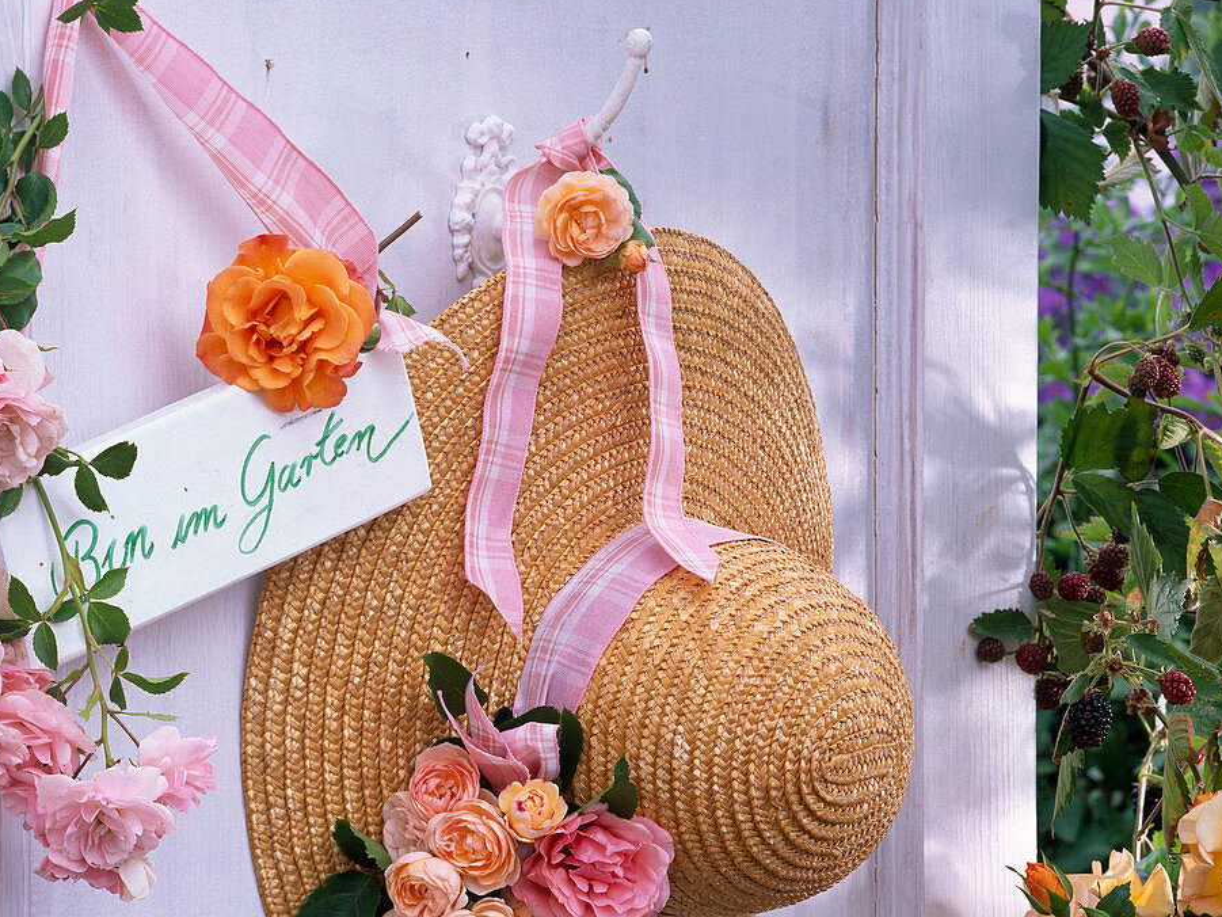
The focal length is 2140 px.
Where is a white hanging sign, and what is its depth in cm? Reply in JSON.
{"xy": [225, 491], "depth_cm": 97.3}
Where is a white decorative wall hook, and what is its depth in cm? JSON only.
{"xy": [501, 163], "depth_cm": 110.2}
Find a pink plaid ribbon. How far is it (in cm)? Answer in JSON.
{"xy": [524, 379], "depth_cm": 106.0}
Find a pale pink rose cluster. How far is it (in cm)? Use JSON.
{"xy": [29, 748], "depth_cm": 91.5}
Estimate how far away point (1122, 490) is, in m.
1.250
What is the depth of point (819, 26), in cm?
121.6
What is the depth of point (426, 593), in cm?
105.0
